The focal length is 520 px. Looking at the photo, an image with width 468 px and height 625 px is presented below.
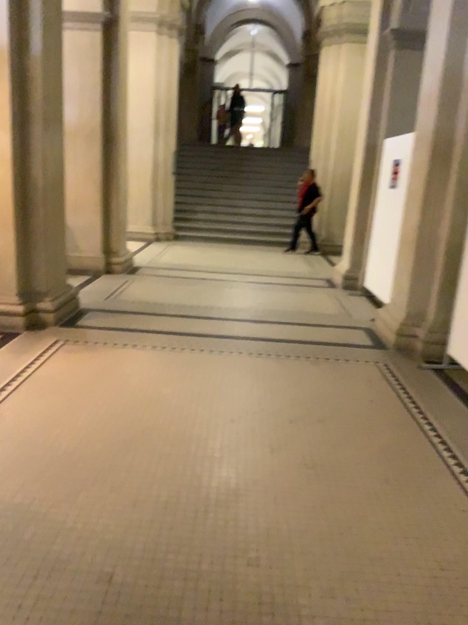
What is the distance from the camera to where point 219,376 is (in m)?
3.85

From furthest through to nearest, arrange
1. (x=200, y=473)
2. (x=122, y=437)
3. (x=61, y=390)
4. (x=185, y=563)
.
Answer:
(x=61, y=390) > (x=122, y=437) > (x=200, y=473) > (x=185, y=563)

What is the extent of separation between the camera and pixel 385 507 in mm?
2383

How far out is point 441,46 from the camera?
13.8ft

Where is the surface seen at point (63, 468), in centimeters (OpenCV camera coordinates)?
(-82, 78, 252)

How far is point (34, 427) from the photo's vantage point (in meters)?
2.88

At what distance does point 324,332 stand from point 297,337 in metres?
0.32

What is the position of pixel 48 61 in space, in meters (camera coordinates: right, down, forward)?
(-1.53, -2.03, 4.35)

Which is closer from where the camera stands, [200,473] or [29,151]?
[200,473]

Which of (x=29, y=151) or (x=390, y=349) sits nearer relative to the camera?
(x=29, y=151)

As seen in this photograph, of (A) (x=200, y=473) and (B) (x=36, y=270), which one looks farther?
(B) (x=36, y=270)

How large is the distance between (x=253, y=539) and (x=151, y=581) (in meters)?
0.45

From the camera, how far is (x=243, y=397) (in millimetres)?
3477

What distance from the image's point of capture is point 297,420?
3207 mm

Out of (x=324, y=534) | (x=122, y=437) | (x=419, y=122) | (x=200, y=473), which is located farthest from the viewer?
(x=419, y=122)

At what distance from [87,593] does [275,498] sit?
939mm

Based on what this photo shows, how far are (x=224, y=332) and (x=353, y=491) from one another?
2437mm

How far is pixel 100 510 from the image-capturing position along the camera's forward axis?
2.23m

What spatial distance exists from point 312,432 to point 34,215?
302 cm

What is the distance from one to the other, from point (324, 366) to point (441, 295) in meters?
1.27

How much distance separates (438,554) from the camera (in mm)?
2090

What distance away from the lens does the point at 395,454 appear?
286cm

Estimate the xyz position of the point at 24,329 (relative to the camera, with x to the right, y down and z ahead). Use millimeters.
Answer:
(-1800, 206, 4512)
